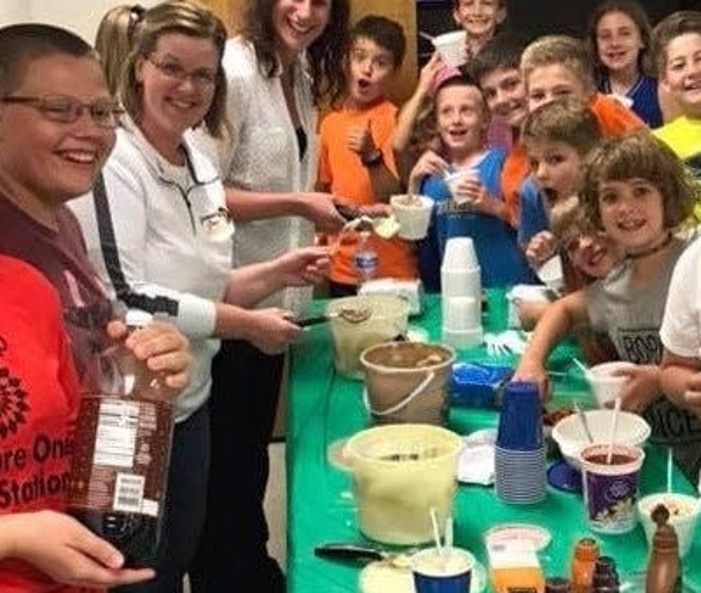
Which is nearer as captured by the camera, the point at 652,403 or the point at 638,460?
the point at 638,460

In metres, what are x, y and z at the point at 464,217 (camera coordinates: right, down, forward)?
(0.34, -0.24, 3.33)

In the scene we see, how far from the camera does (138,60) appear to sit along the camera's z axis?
2.23 meters

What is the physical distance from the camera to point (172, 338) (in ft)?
5.44

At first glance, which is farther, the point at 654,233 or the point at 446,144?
the point at 446,144

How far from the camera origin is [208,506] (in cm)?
296

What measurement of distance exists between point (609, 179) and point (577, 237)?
0.63ft

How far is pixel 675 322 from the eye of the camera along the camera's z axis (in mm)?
2096

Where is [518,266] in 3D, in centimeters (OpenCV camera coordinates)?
(51, -9, 335)

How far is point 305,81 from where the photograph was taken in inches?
123

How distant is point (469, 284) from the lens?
111 inches

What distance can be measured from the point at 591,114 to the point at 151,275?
127 centimetres

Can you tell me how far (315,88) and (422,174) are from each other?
0.52 metres

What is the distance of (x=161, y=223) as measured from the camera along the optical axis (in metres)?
2.20

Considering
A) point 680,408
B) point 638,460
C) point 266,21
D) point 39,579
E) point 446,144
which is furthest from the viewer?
point 446,144

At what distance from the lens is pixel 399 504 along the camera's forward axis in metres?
1.79

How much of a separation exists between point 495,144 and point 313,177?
2.25 feet

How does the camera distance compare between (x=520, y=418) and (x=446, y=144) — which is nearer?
(x=520, y=418)

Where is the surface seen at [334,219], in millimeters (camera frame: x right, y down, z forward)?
(-41, -205, 2982)

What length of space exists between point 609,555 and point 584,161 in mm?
1180

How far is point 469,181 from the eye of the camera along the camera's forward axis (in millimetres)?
3218

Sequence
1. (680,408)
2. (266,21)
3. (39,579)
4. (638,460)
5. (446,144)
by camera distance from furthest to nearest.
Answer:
(446,144) → (266,21) → (680,408) → (638,460) → (39,579)

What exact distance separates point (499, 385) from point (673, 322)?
45cm
